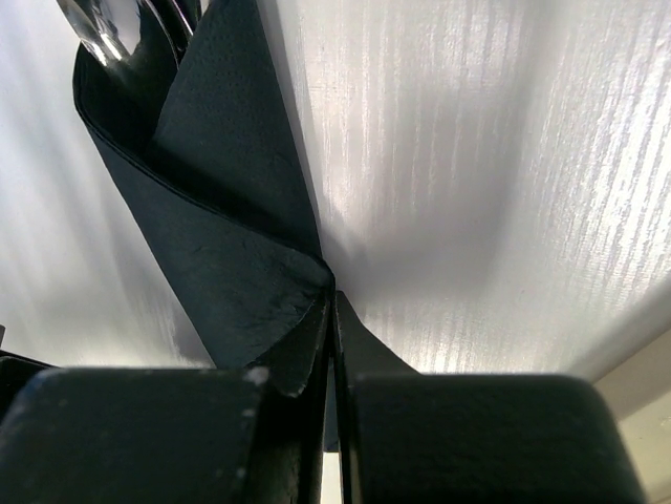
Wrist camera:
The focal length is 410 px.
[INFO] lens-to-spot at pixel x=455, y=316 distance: 5.4 inches.
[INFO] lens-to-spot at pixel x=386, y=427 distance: 1.2 inches.
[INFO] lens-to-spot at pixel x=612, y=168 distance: 3.9 inches.
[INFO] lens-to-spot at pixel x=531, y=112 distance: 4.0 inches.
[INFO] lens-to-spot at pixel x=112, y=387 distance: 1.3 inches.
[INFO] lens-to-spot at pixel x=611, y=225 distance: 4.2 inches.
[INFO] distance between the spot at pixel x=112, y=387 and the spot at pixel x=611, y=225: 4.6 inches.
